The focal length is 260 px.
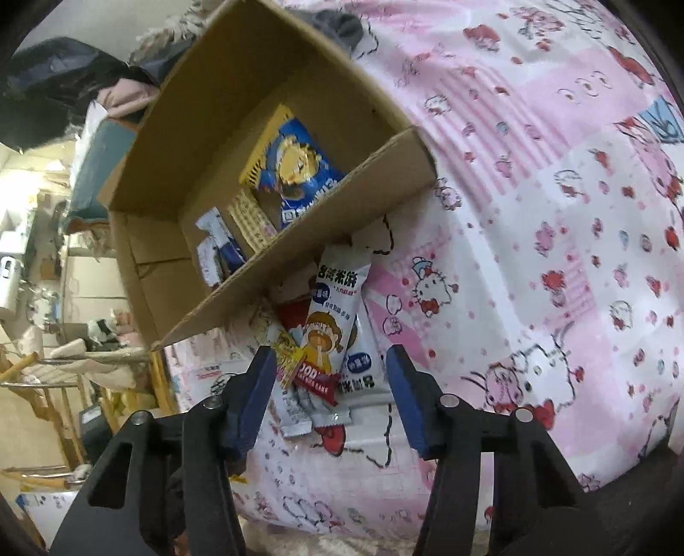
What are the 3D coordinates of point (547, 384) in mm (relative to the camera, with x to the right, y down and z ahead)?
(120, 55, 101)

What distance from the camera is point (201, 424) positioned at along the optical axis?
0.213ft

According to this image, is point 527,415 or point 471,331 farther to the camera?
point 471,331

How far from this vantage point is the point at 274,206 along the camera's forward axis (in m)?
0.219

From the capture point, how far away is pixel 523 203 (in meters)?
0.115

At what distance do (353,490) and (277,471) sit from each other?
93mm

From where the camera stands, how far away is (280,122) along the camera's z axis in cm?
17.6

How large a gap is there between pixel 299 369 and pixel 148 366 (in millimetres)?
1689

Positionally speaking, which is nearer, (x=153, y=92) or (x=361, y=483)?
(x=361, y=483)

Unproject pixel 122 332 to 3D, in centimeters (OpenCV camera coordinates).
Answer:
(-182.2, 41.4, 174.5)

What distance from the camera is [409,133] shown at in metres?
0.076

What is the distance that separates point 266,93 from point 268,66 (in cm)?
3.4

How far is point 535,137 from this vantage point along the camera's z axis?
0.103 metres

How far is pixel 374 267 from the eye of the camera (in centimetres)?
18.1

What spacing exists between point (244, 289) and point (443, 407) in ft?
0.441

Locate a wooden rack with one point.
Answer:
[63,377]

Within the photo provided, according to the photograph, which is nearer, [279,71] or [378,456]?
[378,456]

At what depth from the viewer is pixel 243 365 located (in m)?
0.255

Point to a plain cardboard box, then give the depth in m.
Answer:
[179, 128], 0.190 m
